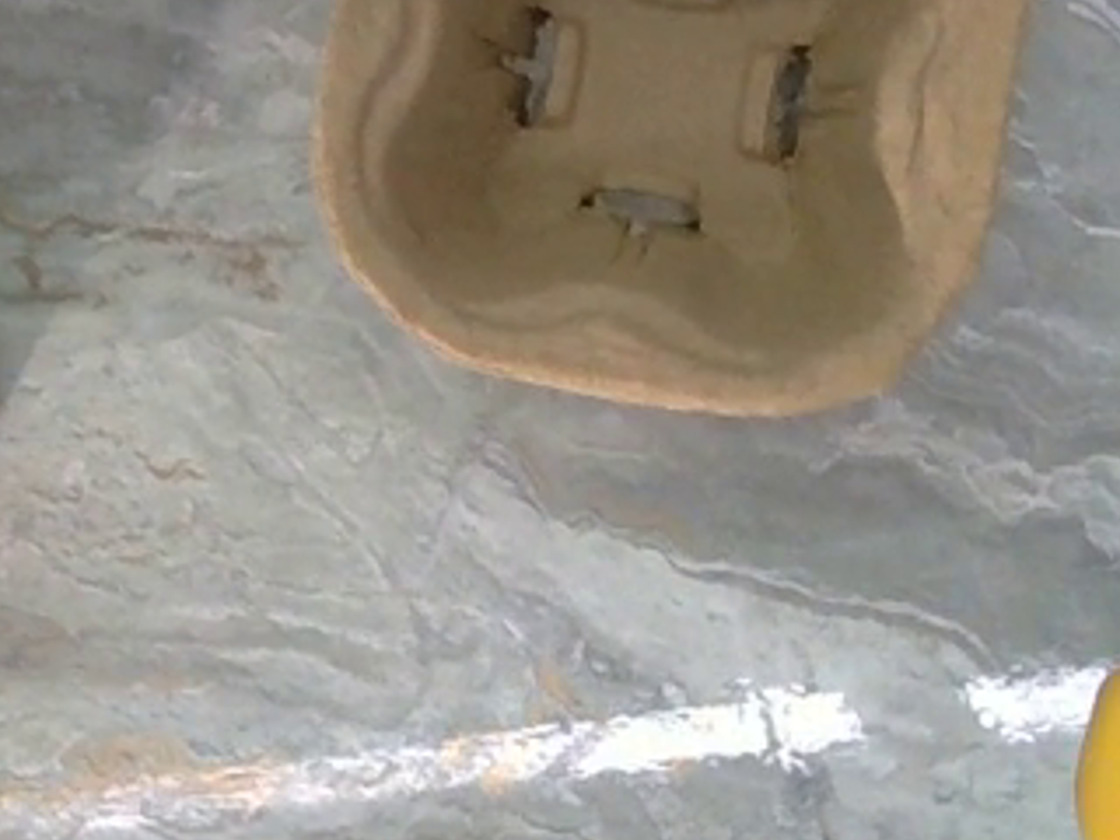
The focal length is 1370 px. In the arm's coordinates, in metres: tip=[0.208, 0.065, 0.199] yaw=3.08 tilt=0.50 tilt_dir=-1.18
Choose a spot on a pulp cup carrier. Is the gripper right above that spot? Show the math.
Pulp cup carrier: pixel (670, 89)
Where the gripper would land: (623, 405)
Error right in the image: about 0.011 m
Error up in the image: about 0.061 m
Image right, in the arm's axes = (cos(yaw), sin(yaw)) = (cos(3.08), sin(3.08)) = (-0.998, 0.062)
Image up, in the arm's axes = (-sin(yaw), cos(yaw)) = (-0.062, -0.998)
Move = error right * image right + error up * image up = 0.011 * (-0.998, 0.062) + 0.061 * (-0.062, -0.998) = (-0.015, -0.060) m
Goal = tip + move = (0.208, 0.065) + (-0.015, -0.060) = (0.193, 0.005) m
Distance to move = sqrt((-0.015)^2 + (-0.060)^2) = 0.062 m
Lined up (within 0.02 m)? 0.062 >= 0.02, so no
